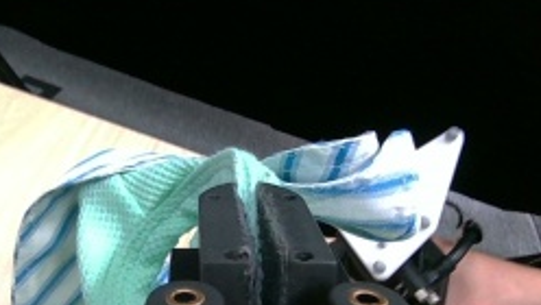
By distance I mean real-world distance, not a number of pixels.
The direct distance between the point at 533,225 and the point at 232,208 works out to 1.92m.
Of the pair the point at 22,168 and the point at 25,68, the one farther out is the point at 25,68.
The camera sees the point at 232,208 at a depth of 0.10m.
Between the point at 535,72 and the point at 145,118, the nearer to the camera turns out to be the point at 535,72.
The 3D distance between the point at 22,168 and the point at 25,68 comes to 1.51m.
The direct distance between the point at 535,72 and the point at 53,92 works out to 1.41m.
